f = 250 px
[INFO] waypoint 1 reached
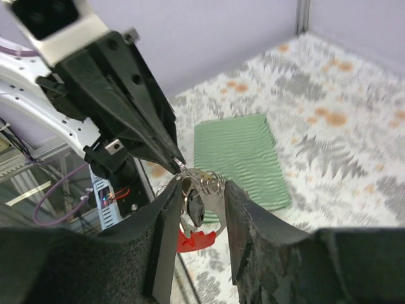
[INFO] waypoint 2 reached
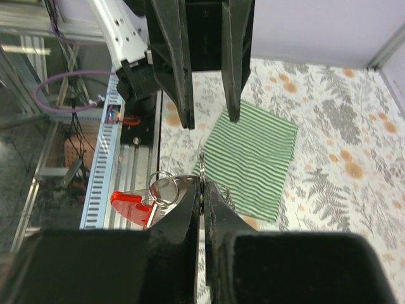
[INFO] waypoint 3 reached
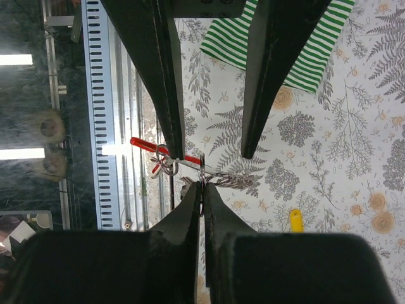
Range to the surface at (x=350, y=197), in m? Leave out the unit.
0.427
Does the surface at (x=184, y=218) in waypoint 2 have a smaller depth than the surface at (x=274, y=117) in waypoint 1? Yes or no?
Yes
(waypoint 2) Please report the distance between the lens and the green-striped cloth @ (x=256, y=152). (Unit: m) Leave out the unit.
0.564
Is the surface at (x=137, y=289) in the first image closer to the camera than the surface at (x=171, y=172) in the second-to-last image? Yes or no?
Yes
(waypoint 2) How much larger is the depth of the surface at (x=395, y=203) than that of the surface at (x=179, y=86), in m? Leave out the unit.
0.433
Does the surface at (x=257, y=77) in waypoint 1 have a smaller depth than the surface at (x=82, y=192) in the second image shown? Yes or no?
No
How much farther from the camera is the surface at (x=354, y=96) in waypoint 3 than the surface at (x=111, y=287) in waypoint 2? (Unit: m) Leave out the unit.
0.376
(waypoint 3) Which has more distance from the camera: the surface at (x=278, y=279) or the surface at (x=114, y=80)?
surface at (x=114, y=80)
